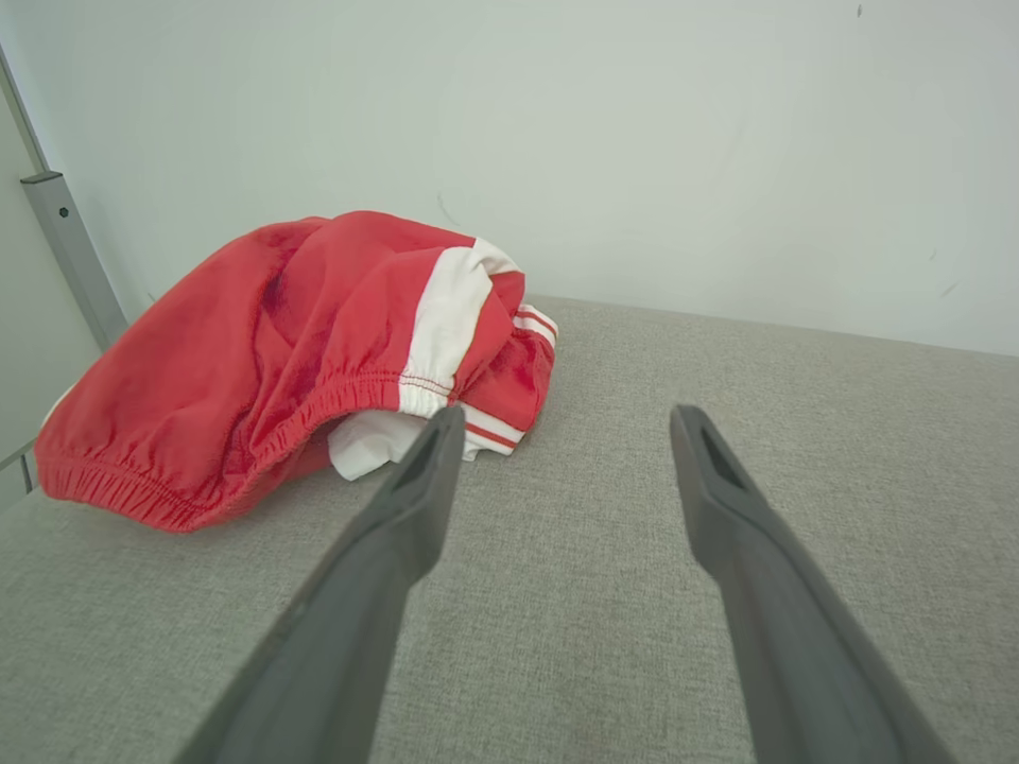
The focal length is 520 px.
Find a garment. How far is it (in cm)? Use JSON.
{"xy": [297, 362], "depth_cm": 20.8}
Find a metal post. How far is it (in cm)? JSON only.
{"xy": [73, 256], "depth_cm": 61.4}
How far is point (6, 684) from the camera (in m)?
0.170
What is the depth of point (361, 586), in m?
0.067
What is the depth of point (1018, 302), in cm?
53.0
